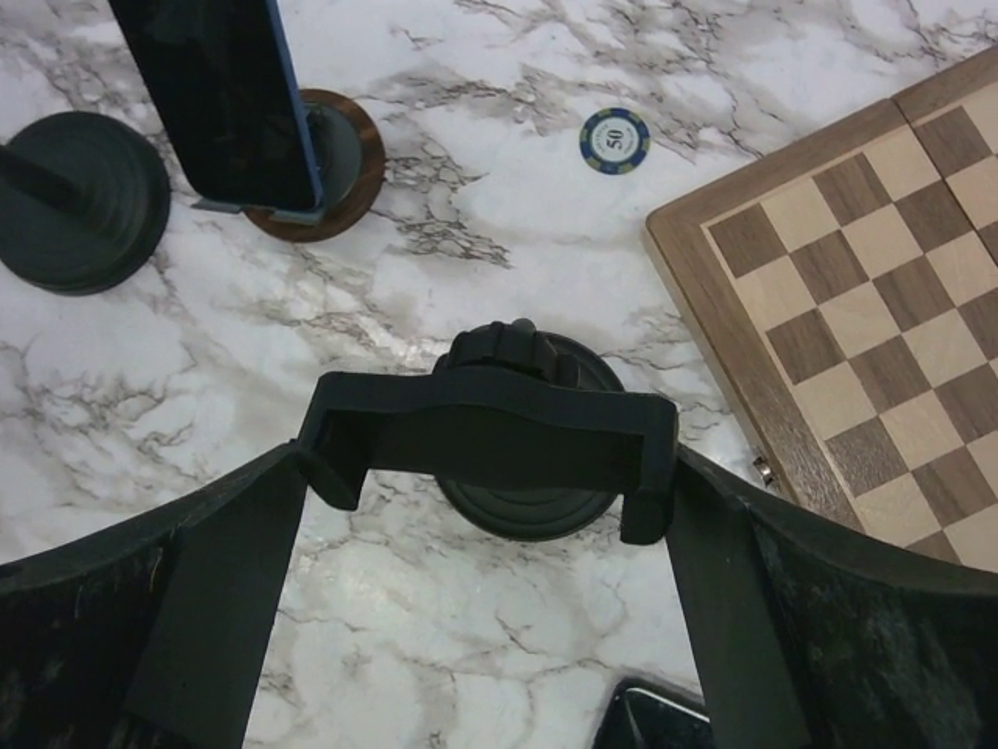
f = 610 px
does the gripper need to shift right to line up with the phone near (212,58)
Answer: no
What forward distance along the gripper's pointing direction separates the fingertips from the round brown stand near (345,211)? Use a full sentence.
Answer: The fingertips would draw level with the round brown stand near (345,211) after a forward move of 221 mm.
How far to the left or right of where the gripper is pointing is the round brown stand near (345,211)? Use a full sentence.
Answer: The left/right displacement of the round brown stand near (345,211) relative to the tool tip is 83 mm left.
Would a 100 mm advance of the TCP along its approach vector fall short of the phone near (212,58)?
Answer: yes
